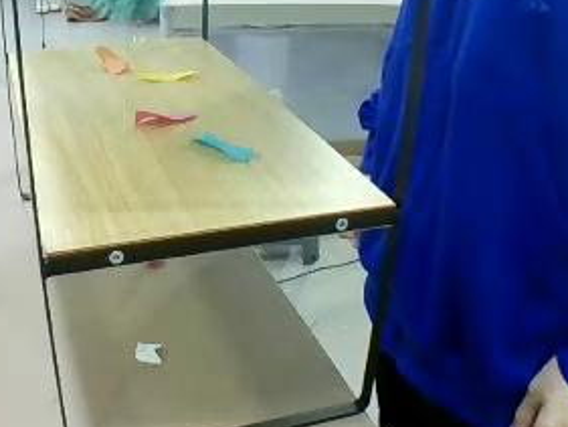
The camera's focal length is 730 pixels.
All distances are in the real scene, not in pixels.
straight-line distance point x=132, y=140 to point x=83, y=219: 115 millimetres
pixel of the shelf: x=195, y=175
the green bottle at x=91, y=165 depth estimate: no green bottle in view
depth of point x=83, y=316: 572 millimetres
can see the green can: no
